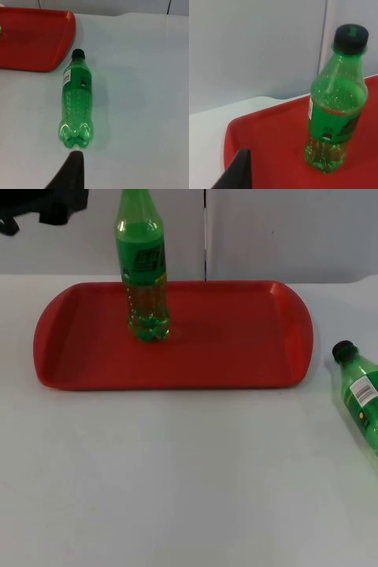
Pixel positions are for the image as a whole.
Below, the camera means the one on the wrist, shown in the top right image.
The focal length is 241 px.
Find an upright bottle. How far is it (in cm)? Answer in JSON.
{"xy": [334, 106], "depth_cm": 25.9}
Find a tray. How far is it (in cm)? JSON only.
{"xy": [263, 137], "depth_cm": 42.6}
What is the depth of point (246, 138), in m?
0.428
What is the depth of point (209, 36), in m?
0.375
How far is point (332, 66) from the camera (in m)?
0.241
